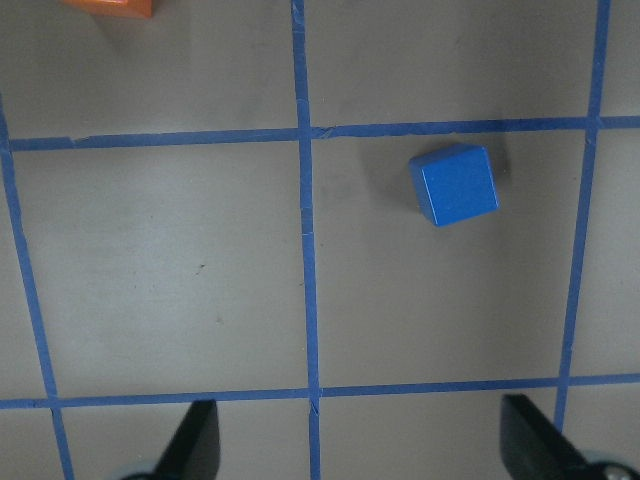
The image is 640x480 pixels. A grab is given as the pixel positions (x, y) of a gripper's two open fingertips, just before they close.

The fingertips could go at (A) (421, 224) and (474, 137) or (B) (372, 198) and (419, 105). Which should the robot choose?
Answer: A

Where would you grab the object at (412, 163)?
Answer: [[405, 196], [492, 168]]

